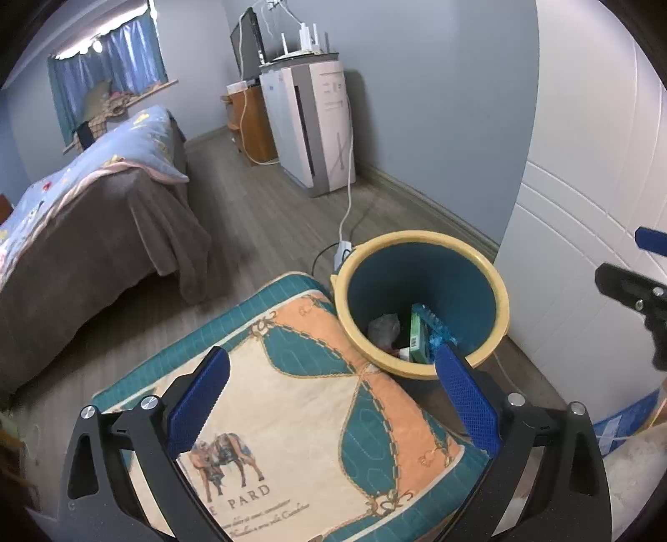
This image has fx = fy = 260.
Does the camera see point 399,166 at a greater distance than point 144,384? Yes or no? yes
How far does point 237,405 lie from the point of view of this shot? 29.6 cm
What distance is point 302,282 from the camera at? 42.5 cm
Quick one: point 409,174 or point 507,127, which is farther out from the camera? point 409,174
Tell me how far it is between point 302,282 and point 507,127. 59.1 cm
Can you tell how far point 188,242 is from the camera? 72.7 cm
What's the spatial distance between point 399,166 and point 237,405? 91.5 cm
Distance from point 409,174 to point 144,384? 97.8 cm
